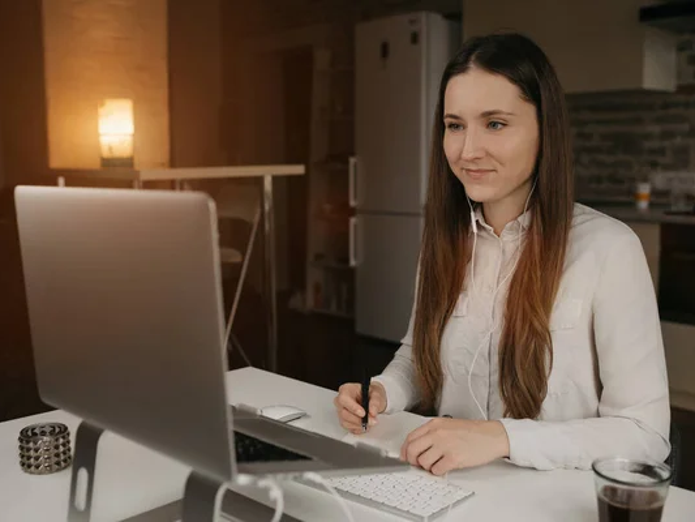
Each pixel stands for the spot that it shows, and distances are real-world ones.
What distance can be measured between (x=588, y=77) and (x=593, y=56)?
0.11 m

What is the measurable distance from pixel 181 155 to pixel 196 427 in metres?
4.67

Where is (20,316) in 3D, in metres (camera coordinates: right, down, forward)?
(-1.65, 0.28, 3.97)

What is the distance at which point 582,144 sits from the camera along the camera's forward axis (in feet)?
14.8

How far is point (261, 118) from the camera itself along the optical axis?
661cm

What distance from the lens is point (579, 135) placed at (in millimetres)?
4508

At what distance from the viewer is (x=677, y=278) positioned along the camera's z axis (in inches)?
143

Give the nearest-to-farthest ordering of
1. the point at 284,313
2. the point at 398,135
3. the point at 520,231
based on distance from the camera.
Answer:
the point at 520,231, the point at 398,135, the point at 284,313

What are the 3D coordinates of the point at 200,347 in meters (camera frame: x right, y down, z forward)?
(-0.13, 0.08, 0.71)

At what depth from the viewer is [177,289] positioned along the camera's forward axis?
722mm

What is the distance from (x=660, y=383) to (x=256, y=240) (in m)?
4.43

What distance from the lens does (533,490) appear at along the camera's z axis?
1.05 m

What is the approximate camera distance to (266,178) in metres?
3.72

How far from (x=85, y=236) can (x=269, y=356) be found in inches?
121

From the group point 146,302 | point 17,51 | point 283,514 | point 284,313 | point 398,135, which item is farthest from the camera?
point 284,313

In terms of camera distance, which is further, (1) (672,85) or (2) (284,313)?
(2) (284,313)

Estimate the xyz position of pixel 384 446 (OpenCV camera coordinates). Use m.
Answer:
(0.06, 0.29, 1.22)

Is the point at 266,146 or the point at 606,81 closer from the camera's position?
the point at 606,81

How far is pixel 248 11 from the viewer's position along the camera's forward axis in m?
6.56

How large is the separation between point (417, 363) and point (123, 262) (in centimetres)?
87

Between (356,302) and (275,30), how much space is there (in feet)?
8.35

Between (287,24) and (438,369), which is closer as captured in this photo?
(438,369)

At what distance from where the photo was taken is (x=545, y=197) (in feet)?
4.67
